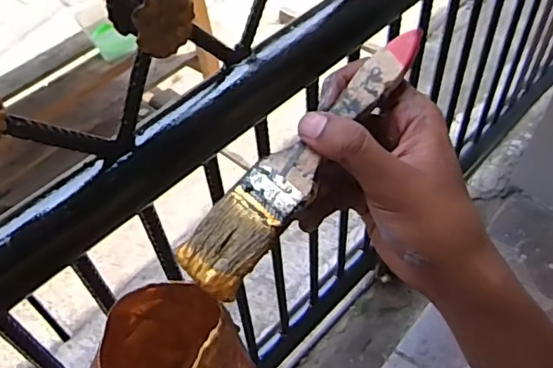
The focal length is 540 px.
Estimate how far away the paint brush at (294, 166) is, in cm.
27.5
